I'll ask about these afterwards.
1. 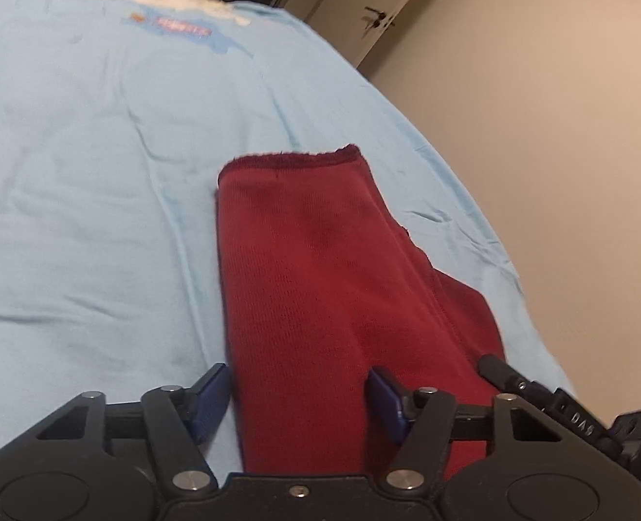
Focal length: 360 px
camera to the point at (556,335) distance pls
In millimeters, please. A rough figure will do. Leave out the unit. 1200
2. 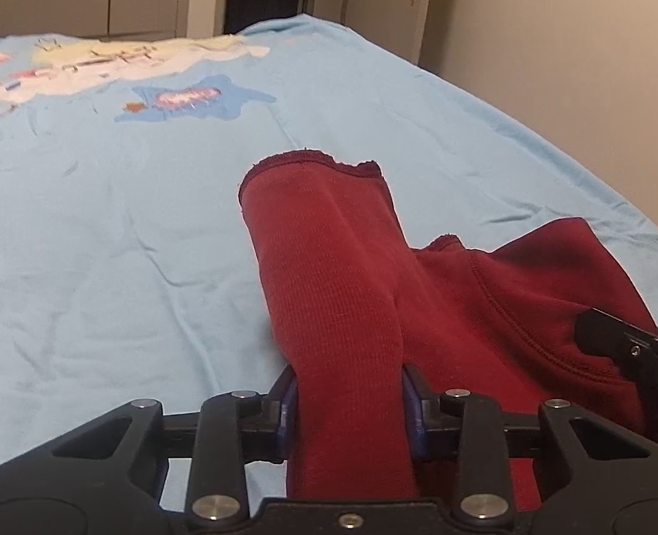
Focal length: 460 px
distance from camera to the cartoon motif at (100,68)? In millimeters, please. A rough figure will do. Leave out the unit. 943
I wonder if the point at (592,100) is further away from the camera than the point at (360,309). yes
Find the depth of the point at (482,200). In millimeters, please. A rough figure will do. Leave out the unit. 474
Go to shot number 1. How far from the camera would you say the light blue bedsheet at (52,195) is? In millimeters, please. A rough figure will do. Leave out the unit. 157
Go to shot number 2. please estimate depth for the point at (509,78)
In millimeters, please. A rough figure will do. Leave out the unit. 1876
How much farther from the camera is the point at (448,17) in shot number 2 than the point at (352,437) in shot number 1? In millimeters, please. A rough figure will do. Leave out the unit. 2105
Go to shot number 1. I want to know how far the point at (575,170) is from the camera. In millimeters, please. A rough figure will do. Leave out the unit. 1212
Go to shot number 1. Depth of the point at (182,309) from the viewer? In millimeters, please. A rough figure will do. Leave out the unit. 162
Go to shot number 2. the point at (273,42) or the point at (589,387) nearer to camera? point at (589,387)
